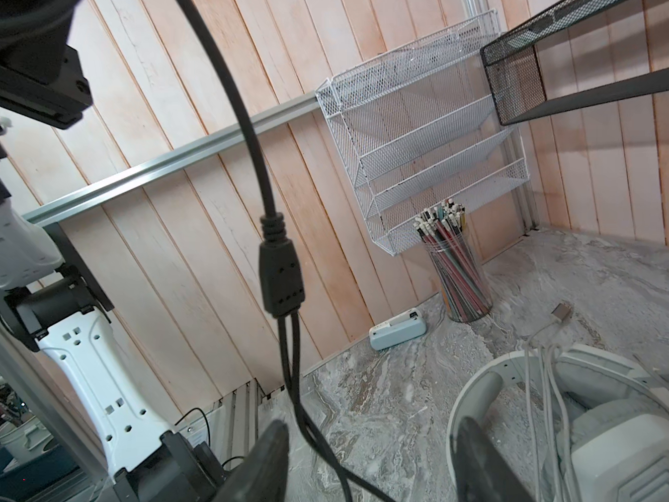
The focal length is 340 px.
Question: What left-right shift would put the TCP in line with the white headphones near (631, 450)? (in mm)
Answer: Right: 181 millimetres.

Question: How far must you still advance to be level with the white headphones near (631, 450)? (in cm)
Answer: 8.2 centimetres.

